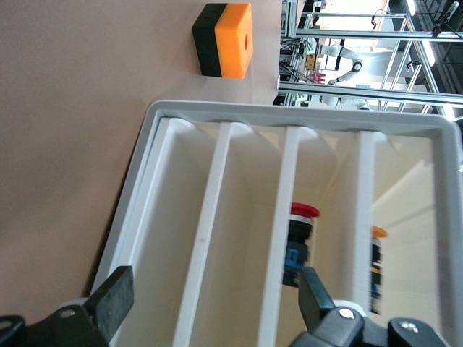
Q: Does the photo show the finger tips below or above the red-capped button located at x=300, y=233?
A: The finger tips appear below the red-capped button located at x=300, y=233 in the photo.
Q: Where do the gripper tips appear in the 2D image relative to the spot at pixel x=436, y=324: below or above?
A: In the 2D image, the gripper tips are above the spot at pixel x=436, y=324.
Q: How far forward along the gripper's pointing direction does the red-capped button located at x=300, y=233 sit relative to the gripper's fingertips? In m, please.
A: 0.098 m ahead.
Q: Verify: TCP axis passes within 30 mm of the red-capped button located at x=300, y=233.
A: No
